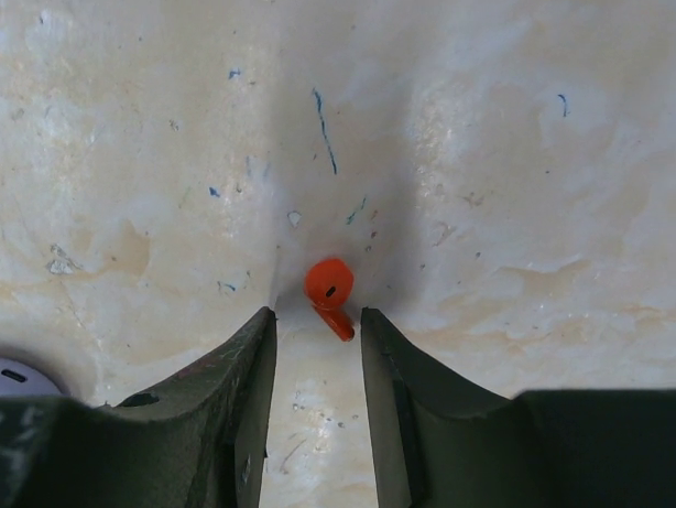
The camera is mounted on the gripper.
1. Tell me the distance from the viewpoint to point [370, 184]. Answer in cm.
13.1 centimetres
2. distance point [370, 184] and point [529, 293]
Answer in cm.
6.8 centimetres
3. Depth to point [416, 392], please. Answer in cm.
7.7 centimetres
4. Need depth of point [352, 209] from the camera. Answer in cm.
13.5 centimetres
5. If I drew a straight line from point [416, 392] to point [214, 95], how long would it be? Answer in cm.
9.4 centimetres
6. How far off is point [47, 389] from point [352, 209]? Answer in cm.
13.5 centimetres
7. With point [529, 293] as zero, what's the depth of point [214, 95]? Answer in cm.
-2.9 centimetres
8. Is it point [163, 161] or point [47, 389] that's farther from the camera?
Point [47, 389]
